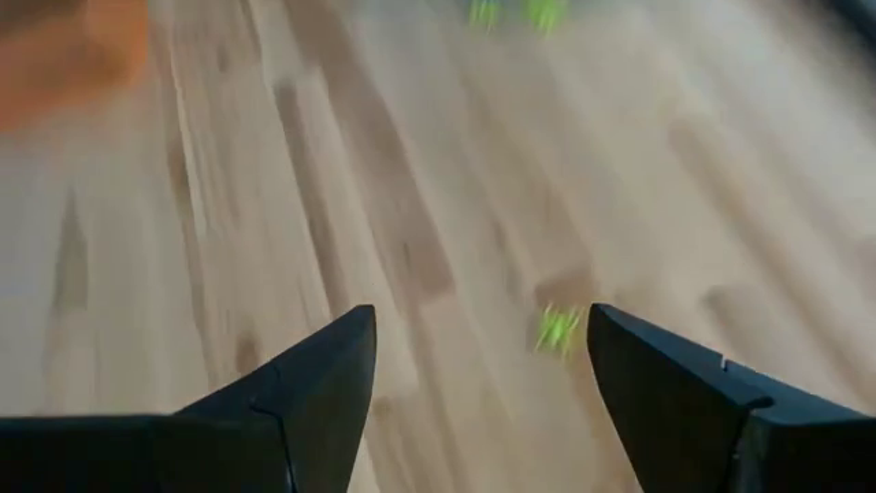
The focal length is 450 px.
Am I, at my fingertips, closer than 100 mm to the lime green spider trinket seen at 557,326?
No.
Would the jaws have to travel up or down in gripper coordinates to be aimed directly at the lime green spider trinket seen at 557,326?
Down.
